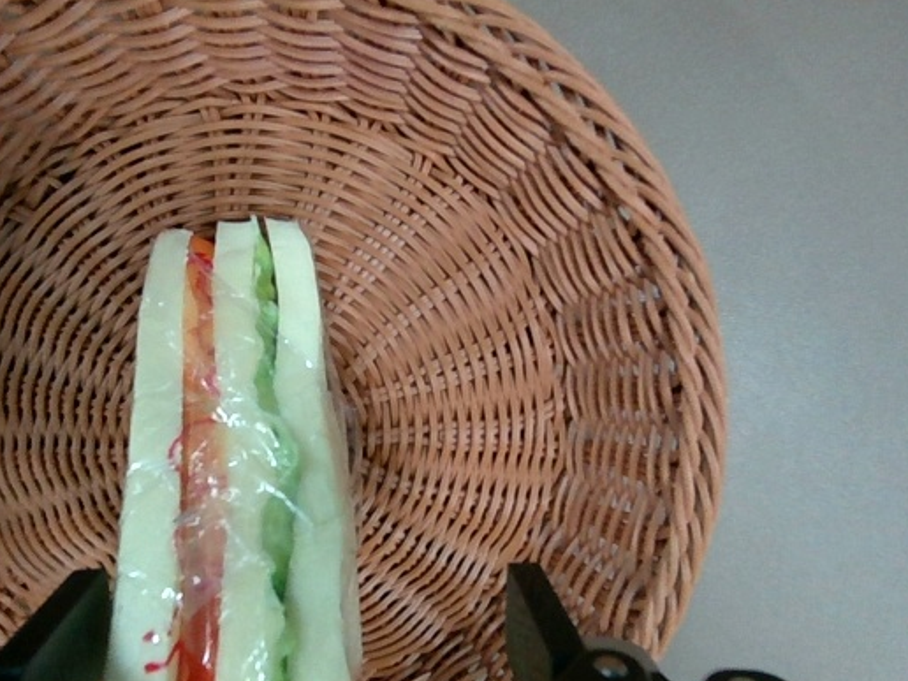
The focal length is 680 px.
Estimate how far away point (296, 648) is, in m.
0.135
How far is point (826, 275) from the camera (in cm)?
24.7
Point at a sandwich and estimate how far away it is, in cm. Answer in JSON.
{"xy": [234, 644], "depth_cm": 13.2}
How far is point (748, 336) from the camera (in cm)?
25.0
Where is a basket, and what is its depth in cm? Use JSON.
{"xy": [102, 81], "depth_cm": 20.4}
